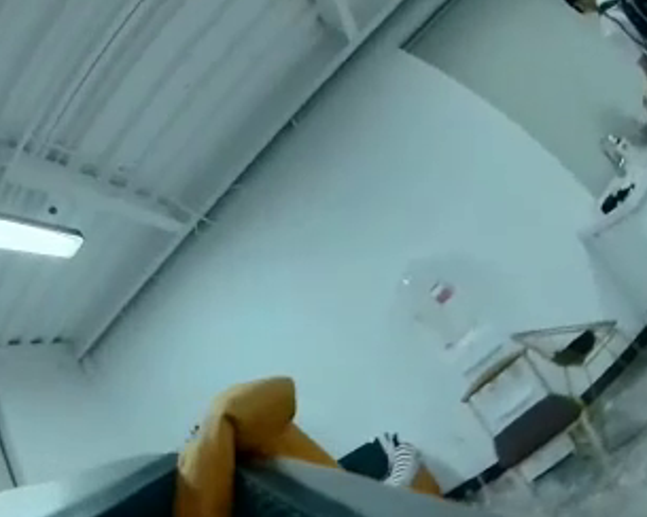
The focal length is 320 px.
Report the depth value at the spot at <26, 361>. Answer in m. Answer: Depth: 1.962m.
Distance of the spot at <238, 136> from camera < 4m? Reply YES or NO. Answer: YES
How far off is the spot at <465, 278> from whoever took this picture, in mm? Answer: Roughly 1963mm.
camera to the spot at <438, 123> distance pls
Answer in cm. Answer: Maybe 215.4cm.
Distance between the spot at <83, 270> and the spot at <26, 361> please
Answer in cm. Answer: My estimate is 115.9cm.
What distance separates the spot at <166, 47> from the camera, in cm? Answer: Depth: 145.4cm.
